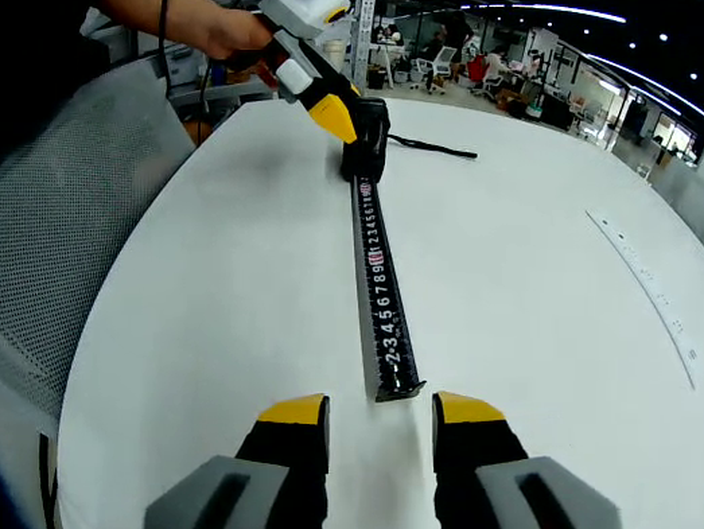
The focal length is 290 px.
Let me know the depth of the case at [368, 151]. I need it in m. Number only.
0.271
Let me know the depth of the blade at [377, 267]. I need it in m. Number only.
0.202
Let me know the depth of pixel [598, 97]. I need it in m. Number only.
3.082
Let me know the depth of pixel [524, 236]. I need it in m. Number only.
0.256
